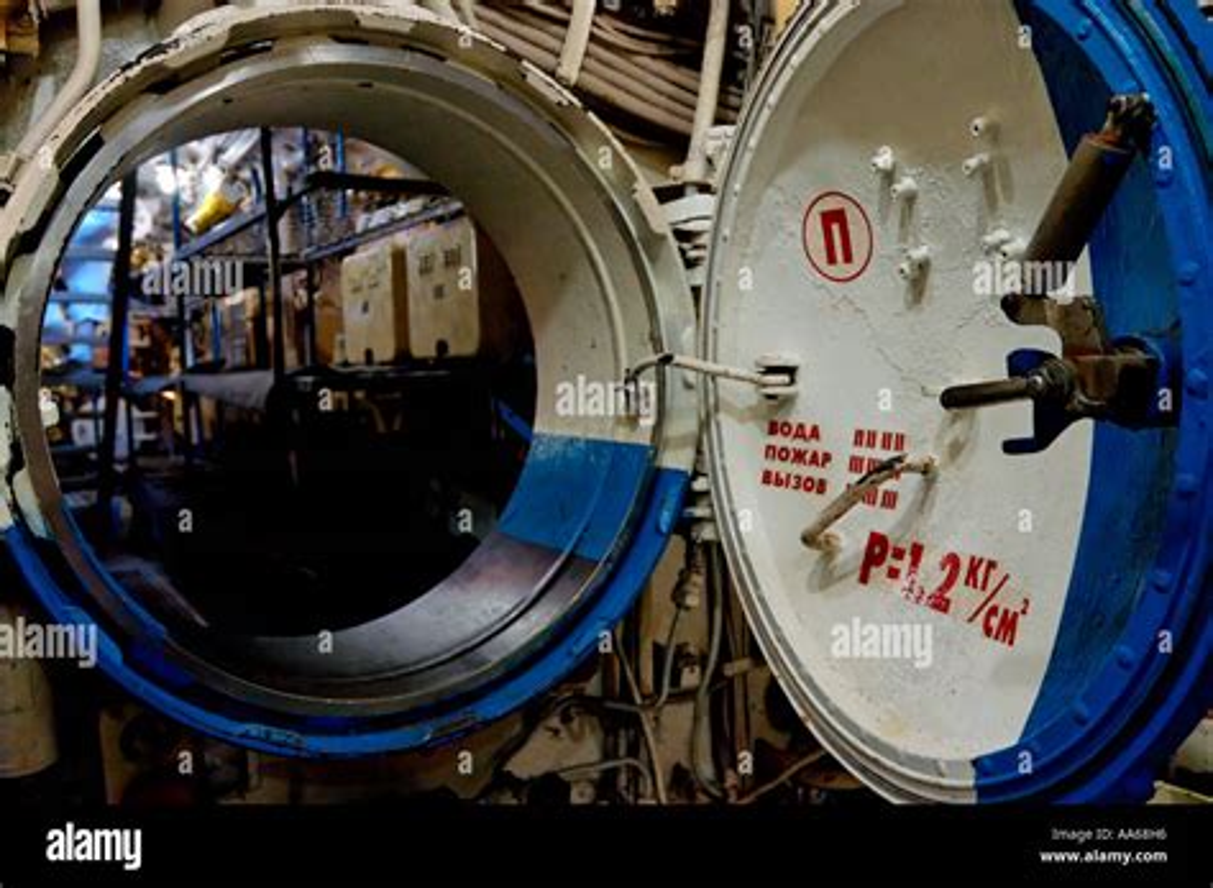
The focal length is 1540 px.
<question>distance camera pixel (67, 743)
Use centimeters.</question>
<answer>199.0 centimeters</answer>
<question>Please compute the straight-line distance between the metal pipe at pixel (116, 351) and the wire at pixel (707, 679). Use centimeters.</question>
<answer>132.0 centimeters</answer>
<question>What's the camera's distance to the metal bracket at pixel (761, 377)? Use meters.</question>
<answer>1.928 meters</answer>
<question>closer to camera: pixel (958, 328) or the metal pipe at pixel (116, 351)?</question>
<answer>pixel (958, 328)</answer>
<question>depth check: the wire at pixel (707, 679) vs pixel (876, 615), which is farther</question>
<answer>the wire at pixel (707, 679)</answer>
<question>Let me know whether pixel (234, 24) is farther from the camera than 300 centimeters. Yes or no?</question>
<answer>no</answer>
